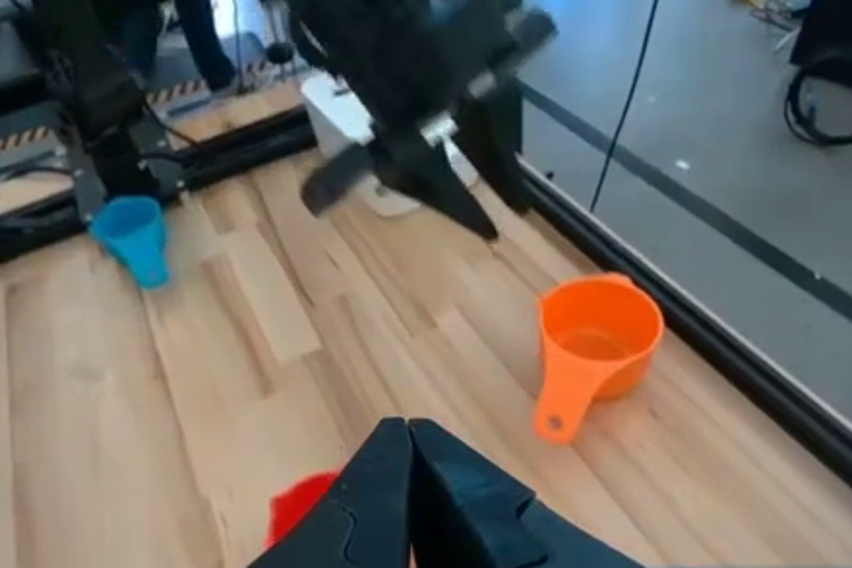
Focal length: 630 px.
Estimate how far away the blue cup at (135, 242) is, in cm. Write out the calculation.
Real span: about 6.2 cm
Endpoints: (118, 260), (162, 218)
Span in pixels = sqrt((162 - 118)^2 + (260 - 218)^2) = 61 px
Distance from the camera = focal length * real span / span in pixels = 630 * 6.2 / 61 = 64.0 cm
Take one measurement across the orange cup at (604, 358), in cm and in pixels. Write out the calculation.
Real span: about 7.3 cm
Endpoints: (542, 356), (650, 361)
Span in pixels = sqrt((650 - 542)^2 + (361 - 356)^2) = 108 px
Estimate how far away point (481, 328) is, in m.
0.533
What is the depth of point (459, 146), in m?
0.408
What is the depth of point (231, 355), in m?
0.556
